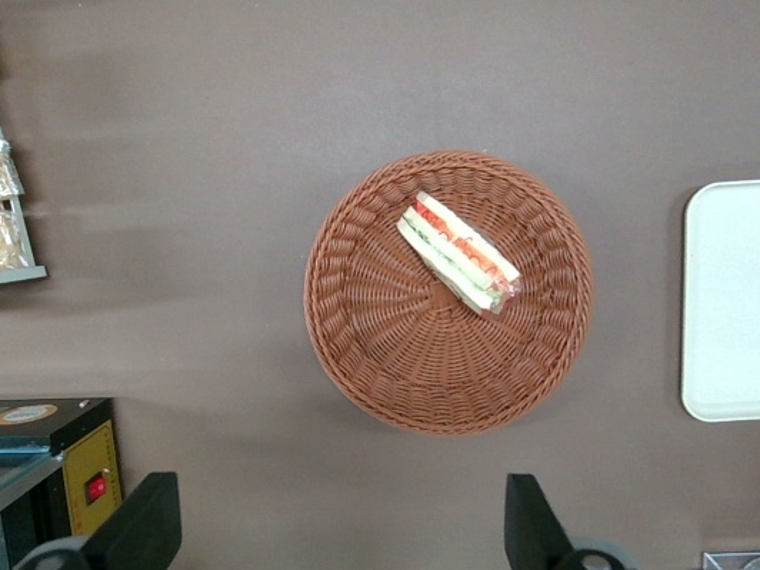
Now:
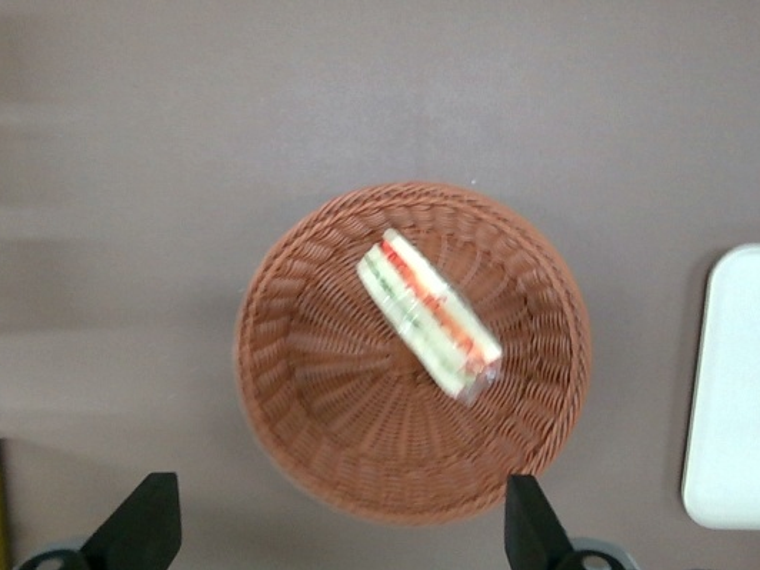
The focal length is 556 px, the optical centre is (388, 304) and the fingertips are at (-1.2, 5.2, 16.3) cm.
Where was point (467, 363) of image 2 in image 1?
[493, 283]
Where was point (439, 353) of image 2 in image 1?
[470, 278]
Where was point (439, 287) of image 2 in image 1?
[465, 230]
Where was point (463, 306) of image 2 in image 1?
[486, 242]
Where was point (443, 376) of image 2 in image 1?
[475, 295]
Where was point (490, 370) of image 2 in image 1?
[513, 288]
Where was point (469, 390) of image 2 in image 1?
[498, 304]
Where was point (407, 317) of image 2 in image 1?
[442, 256]
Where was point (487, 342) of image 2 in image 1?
[509, 266]
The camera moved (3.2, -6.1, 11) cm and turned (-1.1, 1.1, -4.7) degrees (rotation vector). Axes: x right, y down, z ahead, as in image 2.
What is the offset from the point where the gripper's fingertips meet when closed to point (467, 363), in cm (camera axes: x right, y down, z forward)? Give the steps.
In image 1: (493, 283)
Lens distortion: small
With the camera's turn undone = (493, 283) rotated by (1.1, -1.1, 4.7) degrees = (484, 281)
Disparity in y = 281 - 363 = -82 px
Pixels from centre = 281 - 304 = -23 px
Depth = (focal length * move down - pixels from centre * move ahead) / disparity = (556 * (-6.1) - (-23) * 11) / (-82) = (-3391.6 - (-253)) / (-82) = -3138.6 / (-82) = 38.3 cm
Right of the camera = (x - centre x) * depth / focal length = (467 - 388) * 38.3 / 556 = 5.4 cm
Down from the camera = (y - centre y) * depth / focal length = (363 - 304) * 38.3 / 556 = 4.1 cm
From the fingertips = (right, down, depth) - fingertips = (5.4, 4.1, 38.3) - (-1.2, 5.2, 16.3) = (6.6, -1.1, 22.0) cm
Between the fingers? no
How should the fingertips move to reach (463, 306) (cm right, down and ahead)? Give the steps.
In image 1: (486, 242)
Lens distortion: small
With the camera's turn undone = (486, 242) rotated by (1.1, -1.1, 4.7) degrees = (480, 239)
Disparity in y = 239 - 306 = -67 px
Pixels from centre = 239 - 304 = -65 px
Depth = (focal length * move down - pixels from centre * move ahead) / disparity = (556 * (-6.1) - (-65) * 11) / (-67) = (-3391.6 - (-715)) / (-67) = -2676.6 / (-67) = 39.9 cm
Right of the camera = (x - centre x) * depth / focal length = (463 - 388) * 39.9 / 556 = 5.4 cm
Down from the camera = (y - centre y) * depth / focal length = (306 - 304) * 39.9 / 556 = 0.1 cm
From the fingertips = (right, down, depth) - fingertips = (5.4, 0.1, 39.9) - (-1.2, 5.2, 16.3) = (6.6, -5.1, 23.6) cm
Between the fingers? no
